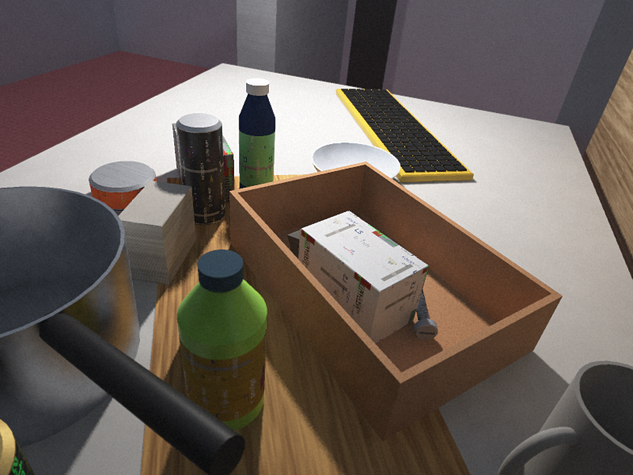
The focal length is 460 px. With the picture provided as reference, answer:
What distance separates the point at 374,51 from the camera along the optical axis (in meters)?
2.681

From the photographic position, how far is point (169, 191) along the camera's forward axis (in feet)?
1.662

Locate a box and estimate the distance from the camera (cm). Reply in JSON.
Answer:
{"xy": [159, 230], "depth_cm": 45.5}

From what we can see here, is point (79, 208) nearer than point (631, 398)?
No

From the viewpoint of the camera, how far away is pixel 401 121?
930 mm

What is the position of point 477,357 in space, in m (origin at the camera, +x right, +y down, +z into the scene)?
(0.136, 0.101, 0.385)

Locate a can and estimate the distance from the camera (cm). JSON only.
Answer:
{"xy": [202, 165], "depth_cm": 54.1}

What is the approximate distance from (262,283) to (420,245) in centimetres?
19.9

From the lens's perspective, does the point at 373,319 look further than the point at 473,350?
Yes

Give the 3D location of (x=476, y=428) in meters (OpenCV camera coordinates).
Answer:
(0.136, 0.163, 0.388)

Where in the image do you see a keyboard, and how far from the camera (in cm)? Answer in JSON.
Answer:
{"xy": [403, 137], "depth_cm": 85.7}

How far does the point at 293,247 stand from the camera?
1.763ft

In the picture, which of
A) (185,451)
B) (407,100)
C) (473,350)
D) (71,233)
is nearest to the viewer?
(185,451)

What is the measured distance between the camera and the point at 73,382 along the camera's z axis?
340 mm

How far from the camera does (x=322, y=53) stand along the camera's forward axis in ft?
6.008

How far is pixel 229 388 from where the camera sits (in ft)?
1.092

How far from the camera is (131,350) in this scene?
40.5 centimetres

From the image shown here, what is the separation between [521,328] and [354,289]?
0.153 metres

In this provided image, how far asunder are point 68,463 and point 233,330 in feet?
0.544

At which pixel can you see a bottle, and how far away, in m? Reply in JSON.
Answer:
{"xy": [256, 135], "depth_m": 0.609}

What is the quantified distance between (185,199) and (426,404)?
1.067 feet
